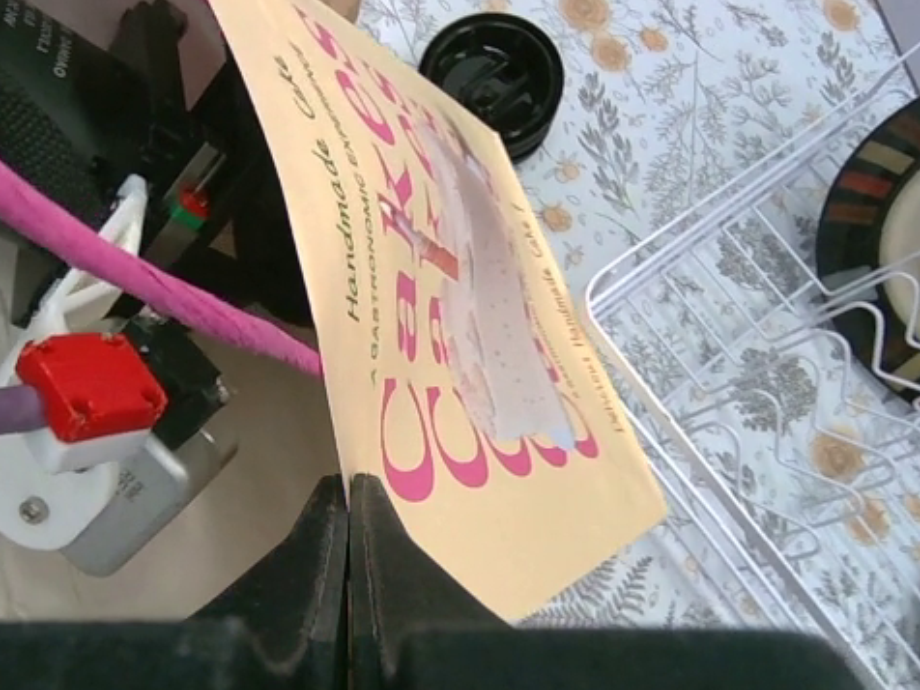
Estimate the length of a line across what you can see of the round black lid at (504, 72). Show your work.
Real span ≈ 8.6 cm
Edge pixels: (451, 23), (551, 117)
Apparent span = √((551 − 451)² + (117 − 23)²) = 137 px
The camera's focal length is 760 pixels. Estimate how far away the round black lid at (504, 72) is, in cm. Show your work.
Distance = focal length × real span / apparent span = 760 × 8.6 / 137 = 47.7 cm
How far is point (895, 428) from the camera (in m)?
0.495
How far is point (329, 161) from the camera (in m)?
0.157
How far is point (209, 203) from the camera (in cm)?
17.9
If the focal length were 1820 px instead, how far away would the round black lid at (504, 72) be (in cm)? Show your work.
Distance = focal length × real span / apparent span = 1820 × 8.6 / 137 = 114.2 cm
